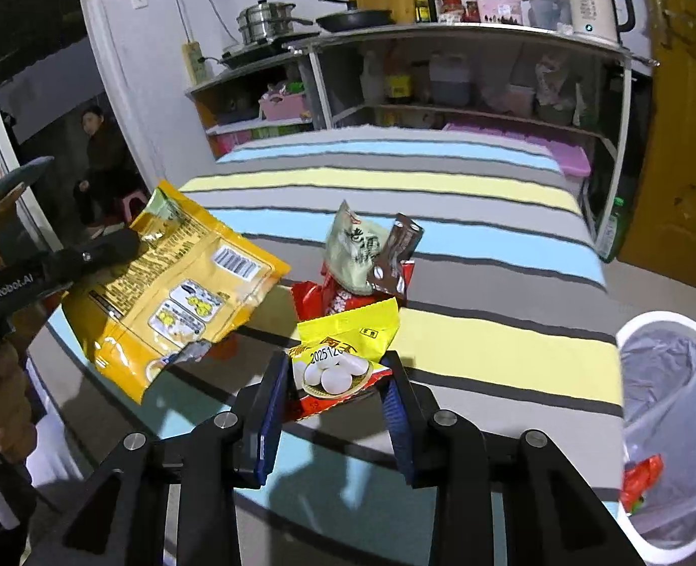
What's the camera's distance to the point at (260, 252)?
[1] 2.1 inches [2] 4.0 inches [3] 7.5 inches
3
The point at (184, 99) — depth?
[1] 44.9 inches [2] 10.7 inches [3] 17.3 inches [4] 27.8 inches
1
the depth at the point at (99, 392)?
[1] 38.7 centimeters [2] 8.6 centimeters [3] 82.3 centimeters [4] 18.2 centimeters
4
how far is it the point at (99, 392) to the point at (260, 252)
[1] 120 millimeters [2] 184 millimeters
2
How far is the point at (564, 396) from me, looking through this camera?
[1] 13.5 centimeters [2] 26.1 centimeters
1
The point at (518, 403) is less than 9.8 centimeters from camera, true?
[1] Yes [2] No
2
